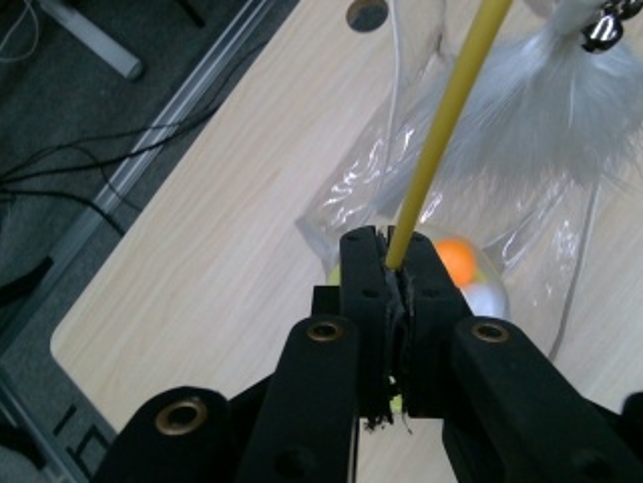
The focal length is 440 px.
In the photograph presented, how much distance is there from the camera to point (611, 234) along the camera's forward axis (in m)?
0.387

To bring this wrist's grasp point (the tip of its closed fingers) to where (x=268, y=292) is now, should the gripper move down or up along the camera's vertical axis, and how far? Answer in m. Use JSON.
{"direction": "down", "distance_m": 0.048}

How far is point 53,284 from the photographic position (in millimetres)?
1381

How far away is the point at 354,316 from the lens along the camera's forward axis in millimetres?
86

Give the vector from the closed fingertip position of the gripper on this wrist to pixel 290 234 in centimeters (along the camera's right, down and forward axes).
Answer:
(-4.9, -1.5, 36.6)

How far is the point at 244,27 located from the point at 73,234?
82.8cm

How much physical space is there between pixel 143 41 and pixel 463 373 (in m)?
1.640

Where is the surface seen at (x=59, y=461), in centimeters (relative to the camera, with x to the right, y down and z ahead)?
(-74.1, 62.4, 126.5)

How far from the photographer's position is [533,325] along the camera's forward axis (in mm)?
394

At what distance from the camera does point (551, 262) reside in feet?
1.304

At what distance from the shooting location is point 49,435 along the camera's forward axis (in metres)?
1.293

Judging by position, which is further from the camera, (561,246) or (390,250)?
(561,246)

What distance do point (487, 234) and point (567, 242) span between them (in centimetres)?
7.3

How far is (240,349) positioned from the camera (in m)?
0.473

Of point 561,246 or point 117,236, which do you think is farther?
point 117,236

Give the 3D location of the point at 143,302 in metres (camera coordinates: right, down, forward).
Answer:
(-0.206, 0.071, 0.518)

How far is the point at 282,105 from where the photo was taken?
1.669 ft

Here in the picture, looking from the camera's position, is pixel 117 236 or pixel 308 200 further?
pixel 117 236

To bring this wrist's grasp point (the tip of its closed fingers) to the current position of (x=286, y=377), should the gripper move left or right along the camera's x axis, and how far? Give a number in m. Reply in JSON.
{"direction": "left", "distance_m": 0.021}

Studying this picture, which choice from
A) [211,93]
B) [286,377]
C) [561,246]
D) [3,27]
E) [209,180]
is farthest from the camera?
[3,27]

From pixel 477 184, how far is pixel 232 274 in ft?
0.914

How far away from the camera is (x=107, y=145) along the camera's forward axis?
4.631 ft

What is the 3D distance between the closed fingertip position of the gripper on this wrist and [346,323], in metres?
0.038

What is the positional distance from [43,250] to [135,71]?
2.089ft

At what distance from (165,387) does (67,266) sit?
107.8 centimetres

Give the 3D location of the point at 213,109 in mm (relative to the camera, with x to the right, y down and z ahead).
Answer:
(-317, -390, 1309)

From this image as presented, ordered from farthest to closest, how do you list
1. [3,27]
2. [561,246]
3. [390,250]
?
1. [3,27]
2. [561,246]
3. [390,250]
